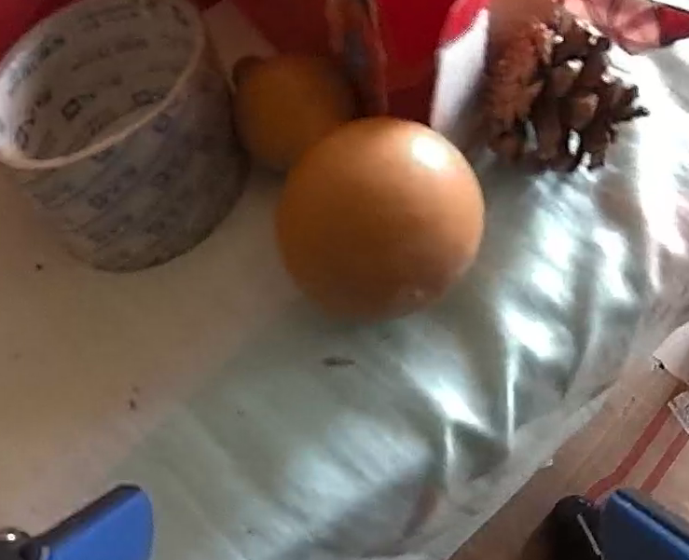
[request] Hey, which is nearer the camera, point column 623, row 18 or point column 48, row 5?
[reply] point column 623, row 18
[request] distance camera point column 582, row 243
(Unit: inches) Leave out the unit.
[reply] 8.5
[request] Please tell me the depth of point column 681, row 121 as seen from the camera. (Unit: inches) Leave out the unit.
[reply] 9.3
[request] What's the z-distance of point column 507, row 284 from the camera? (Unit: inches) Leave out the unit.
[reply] 8.4
